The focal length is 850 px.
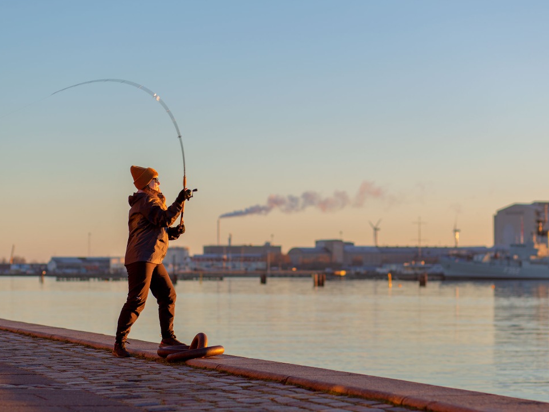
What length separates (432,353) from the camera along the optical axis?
2895 cm

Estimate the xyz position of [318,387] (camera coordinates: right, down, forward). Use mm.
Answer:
(390, 1620, 7609)

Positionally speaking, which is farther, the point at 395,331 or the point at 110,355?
the point at 395,331

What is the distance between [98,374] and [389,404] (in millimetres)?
3269

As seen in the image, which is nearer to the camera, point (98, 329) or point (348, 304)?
point (98, 329)

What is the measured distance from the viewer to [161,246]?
991 centimetres

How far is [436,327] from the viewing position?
42084 mm

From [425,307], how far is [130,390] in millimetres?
57458

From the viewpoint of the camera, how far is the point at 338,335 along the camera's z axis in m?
36.2

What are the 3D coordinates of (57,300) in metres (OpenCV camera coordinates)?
(-19.20, 8.38, 75.76)

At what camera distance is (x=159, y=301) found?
10277 mm

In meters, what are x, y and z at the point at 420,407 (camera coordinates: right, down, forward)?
(1.11, 1.54, 6.51)

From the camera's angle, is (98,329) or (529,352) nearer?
(529,352)

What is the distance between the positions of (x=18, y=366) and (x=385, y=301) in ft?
214

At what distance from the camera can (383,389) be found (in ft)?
23.4

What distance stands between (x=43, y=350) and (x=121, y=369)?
98.1 inches

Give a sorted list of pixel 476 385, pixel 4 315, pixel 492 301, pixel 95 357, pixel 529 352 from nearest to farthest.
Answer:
pixel 95 357, pixel 476 385, pixel 529 352, pixel 4 315, pixel 492 301

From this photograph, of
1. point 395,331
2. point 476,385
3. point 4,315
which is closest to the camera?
point 476,385

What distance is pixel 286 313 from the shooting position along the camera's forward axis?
174 feet

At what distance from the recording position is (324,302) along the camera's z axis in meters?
70.5

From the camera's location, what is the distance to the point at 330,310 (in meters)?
57.5

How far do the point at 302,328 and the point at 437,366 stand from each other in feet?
50.6

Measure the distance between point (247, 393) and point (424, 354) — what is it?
73.1ft
